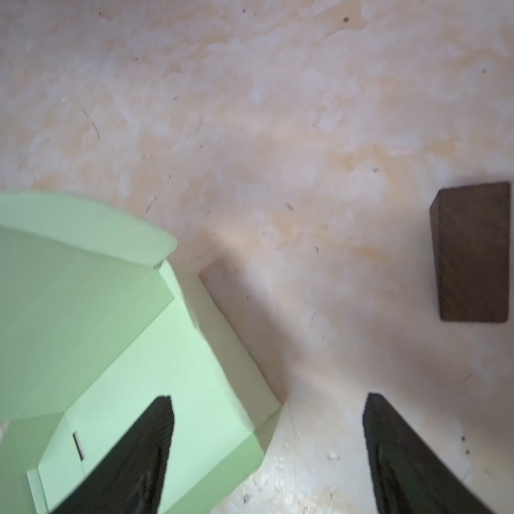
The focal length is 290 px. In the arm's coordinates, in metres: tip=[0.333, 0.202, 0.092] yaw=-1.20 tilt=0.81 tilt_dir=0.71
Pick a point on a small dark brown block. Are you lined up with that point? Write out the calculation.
Small dark brown block: at (470, 209)
Where the gripper would land if lowered straight down: (307, 381)
Gap right in the picture ≈ 0.089 m
Gap up in the picture ≈ 0.078 m
Picture right, in the arm's axes = (cos(yaw), sin(yaw)) = (cos(-1.20), sin(-1.20)) = (0.362, -0.932)
Picture up, in the arm's axes = (-sin(yaw), cos(yaw)) = (0.932, 0.362)
Move = gap right × picture right + gap up × picture up = 0.089 × (0.362, -0.932) + 0.078 × (0.932, 0.362) = (0.105, -0.055) m
Target = tip + move = (0.333, 0.202) + (0.105, -0.055) = (0.438, 0.147) m
Length of the move = √(0.105² + (-0.055)²) = 0.119 m
Lined up (within 0.02 m)? 0.119 ≥ 0.02, so no
